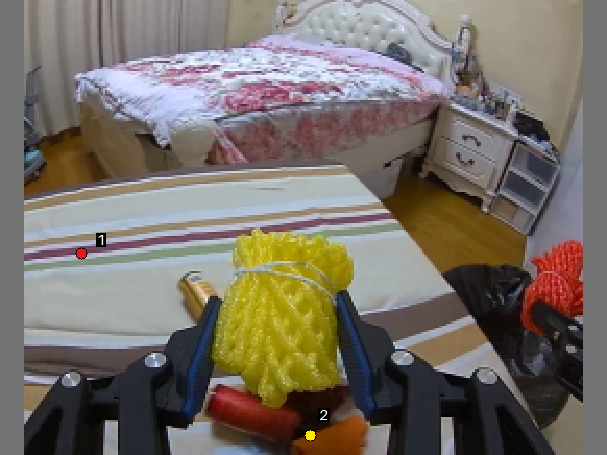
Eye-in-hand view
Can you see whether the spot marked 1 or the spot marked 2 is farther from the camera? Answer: The spot marked 1 is further away.
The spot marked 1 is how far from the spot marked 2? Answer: Approximately 0.266m.
